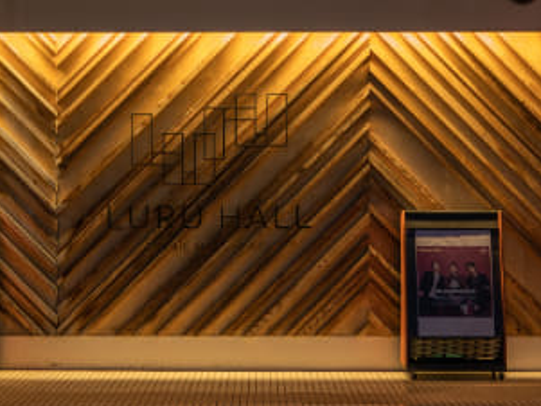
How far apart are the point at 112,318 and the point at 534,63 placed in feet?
14.5

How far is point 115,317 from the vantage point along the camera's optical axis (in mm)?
12019

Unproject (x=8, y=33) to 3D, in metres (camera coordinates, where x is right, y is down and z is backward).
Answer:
(-2.35, -1.52, -11.84)

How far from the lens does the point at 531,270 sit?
1197cm

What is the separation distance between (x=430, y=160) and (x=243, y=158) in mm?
1674

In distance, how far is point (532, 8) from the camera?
11683 millimetres

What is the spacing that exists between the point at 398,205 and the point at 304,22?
1.85 metres

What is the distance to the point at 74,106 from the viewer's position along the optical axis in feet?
39.1

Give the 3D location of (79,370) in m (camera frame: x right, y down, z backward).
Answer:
(-1.69, 1.49, -11.96)

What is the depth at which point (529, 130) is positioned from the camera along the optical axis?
11.9 metres

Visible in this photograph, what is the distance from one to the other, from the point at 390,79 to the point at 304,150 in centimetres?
100

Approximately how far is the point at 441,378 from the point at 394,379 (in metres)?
0.40

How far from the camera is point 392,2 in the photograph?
459 inches

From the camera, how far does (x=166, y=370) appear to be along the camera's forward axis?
1200cm

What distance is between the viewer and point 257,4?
1166 cm

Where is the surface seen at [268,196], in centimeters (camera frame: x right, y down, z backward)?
(-2, -6, -1200)

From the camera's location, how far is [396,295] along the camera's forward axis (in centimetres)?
1197

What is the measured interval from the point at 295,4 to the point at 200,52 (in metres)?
0.98
